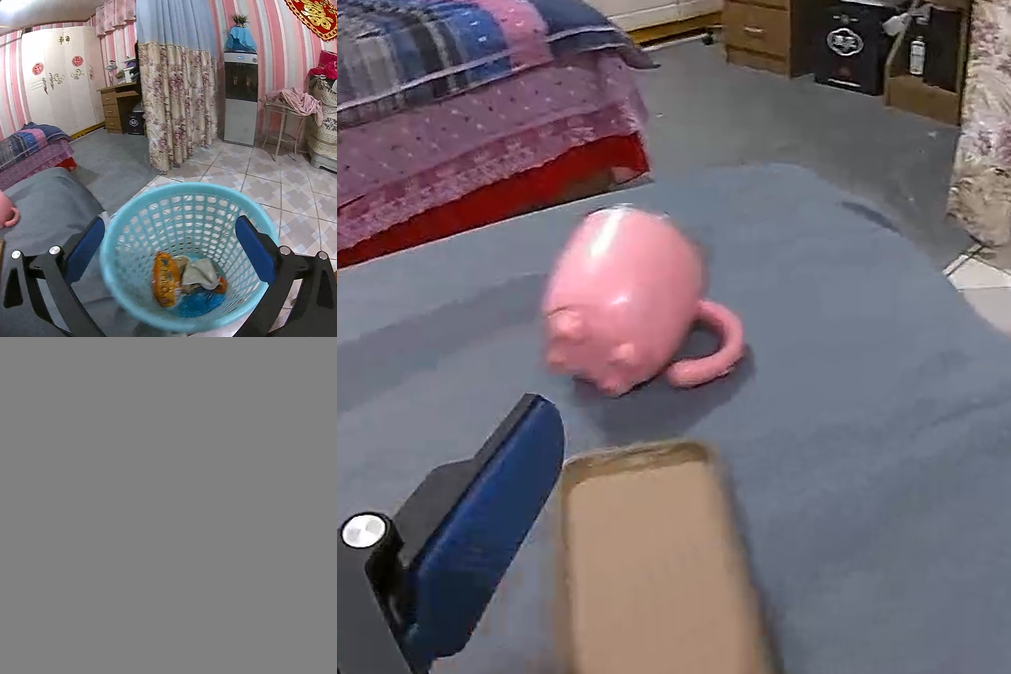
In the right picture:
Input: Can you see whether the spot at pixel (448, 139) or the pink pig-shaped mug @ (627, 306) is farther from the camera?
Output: The spot at pixel (448, 139)
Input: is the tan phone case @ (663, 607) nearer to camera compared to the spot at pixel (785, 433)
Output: Yep
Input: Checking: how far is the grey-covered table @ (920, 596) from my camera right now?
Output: 216 mm
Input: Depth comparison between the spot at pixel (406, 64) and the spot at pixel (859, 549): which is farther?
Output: The spot at pixel (406, 64)
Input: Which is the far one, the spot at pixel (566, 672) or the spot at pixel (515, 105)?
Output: The spot at pixel (515, 105)
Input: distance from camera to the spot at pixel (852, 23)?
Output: 1940 mm
